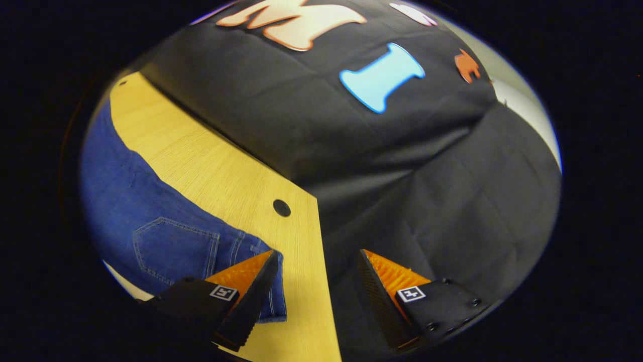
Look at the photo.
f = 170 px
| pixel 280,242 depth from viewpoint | 288 mm |
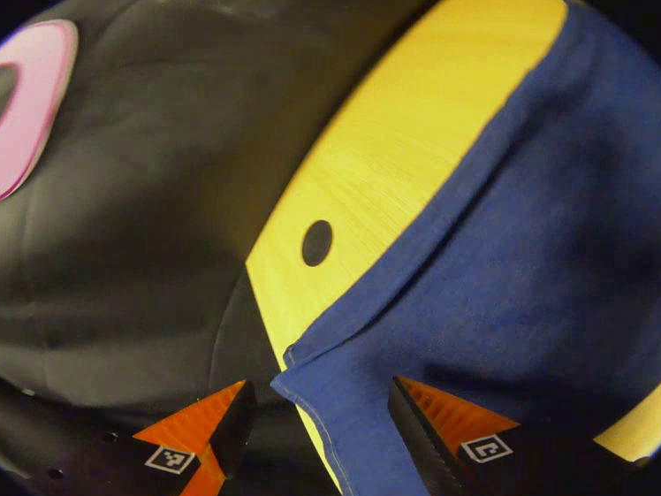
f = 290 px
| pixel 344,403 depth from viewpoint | 178 mm |
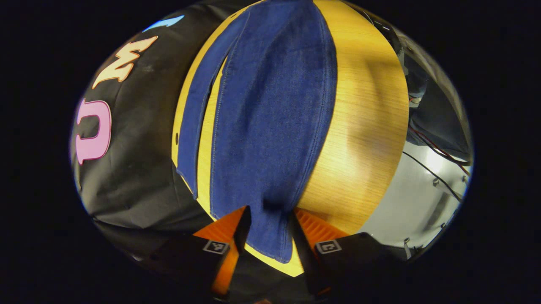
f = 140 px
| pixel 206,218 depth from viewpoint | 588 mm |
